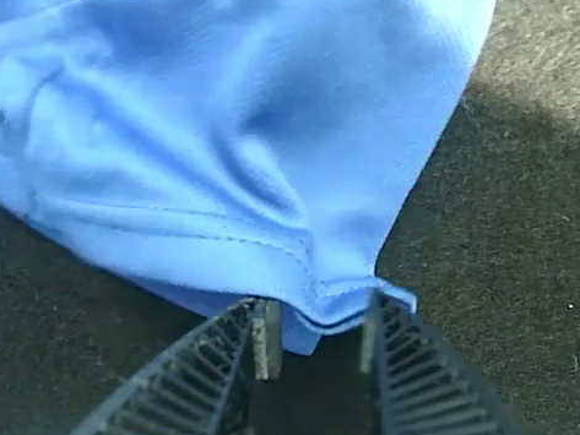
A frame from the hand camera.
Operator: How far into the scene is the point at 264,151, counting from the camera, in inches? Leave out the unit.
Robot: 5.6
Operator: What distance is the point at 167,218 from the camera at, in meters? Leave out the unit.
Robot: 0.139
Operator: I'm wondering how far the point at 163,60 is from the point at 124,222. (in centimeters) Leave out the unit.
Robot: 4.3
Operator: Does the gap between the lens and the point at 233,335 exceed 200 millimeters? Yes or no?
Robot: no
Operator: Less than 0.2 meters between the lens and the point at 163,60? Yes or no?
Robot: yes
